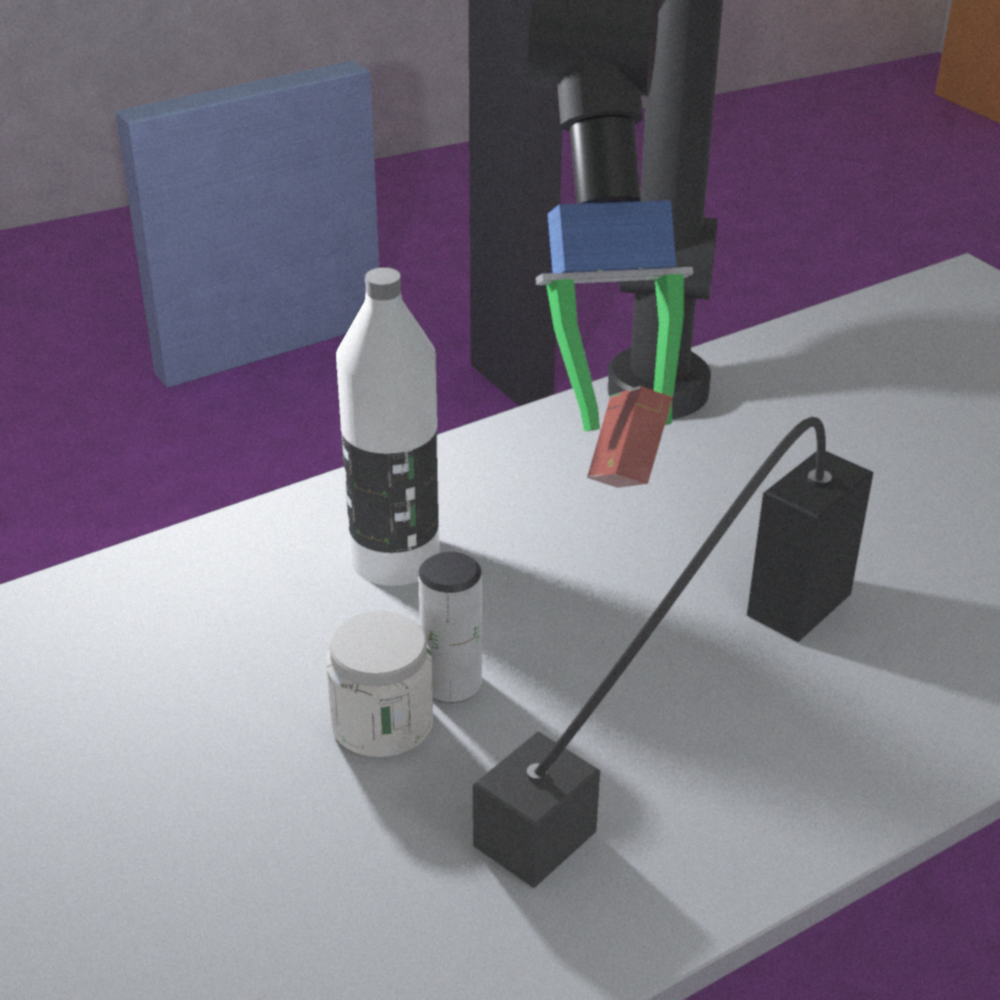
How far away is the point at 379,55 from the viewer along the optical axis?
3.756 m

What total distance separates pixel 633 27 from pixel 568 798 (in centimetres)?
59.9

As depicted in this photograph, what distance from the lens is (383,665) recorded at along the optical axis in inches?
48.99

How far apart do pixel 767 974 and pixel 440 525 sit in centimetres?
79.3

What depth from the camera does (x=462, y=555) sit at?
1.300 m

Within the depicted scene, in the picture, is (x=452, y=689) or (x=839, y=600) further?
(x=839, y=600)

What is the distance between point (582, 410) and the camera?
1.238 m

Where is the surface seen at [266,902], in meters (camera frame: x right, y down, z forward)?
(-0.178, 0.307, 1.172)

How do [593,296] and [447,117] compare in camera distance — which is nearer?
[593,296]

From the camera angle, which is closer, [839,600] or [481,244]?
[839,600]

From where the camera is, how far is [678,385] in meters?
1.704

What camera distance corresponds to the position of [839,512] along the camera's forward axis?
135.8 cm

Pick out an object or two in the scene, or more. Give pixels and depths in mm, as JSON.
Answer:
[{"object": "box", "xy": [629, 437], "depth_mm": 1201}, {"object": "bottle", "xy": [389, 436], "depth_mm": 1373}]

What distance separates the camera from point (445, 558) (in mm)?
1296

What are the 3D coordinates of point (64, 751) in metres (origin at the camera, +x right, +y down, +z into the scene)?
(-0.368, 0.213, 1.298)

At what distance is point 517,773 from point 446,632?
0.161 metres

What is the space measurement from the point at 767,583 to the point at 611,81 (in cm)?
47.5

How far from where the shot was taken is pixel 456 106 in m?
3.927
